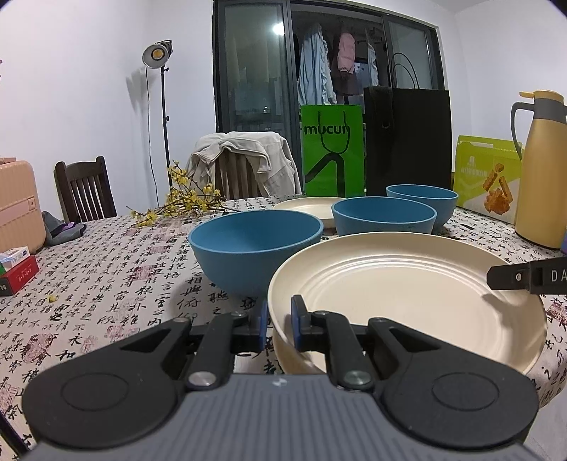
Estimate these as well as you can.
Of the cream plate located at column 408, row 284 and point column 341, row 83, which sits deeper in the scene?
point column 341, row 83

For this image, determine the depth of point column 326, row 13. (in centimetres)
around 202.6 cm

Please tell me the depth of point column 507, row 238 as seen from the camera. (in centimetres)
around 40.2 cm

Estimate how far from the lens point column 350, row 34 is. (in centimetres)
around 238.1 cm

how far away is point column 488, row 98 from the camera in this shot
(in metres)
around 1.955 m

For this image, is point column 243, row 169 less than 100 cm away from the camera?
no

